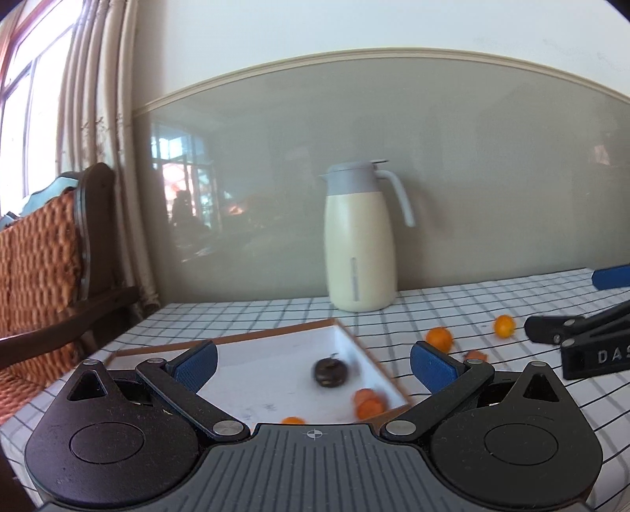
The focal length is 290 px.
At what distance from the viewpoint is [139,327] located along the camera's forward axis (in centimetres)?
55.1

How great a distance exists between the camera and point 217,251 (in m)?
0.702

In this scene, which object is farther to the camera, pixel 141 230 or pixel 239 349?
pixel 141 230

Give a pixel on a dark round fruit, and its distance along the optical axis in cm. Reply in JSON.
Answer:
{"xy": [330, 372], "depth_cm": 31.9}

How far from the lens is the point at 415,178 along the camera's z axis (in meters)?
0.605

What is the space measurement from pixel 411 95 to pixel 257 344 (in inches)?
23.97

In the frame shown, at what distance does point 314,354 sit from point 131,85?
2.785 feet

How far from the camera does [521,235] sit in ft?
1.954

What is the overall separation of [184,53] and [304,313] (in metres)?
0.787

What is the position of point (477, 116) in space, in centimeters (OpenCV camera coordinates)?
(38.3, -36.9, 54.9)

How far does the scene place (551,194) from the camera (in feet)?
1.834

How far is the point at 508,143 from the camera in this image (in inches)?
21.72

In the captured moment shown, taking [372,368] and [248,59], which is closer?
[372,368]

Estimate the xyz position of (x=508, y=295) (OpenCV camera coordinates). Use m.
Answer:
(0.392, 0.046, 0.505)

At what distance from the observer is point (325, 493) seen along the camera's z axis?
4.2 centimetres

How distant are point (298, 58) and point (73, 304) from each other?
78.3 cm

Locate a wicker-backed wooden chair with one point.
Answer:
(47,276)

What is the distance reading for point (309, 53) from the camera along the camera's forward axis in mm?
576

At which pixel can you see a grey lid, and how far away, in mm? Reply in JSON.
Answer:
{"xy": [353, 179], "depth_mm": 498}

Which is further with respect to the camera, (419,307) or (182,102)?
(182,102)
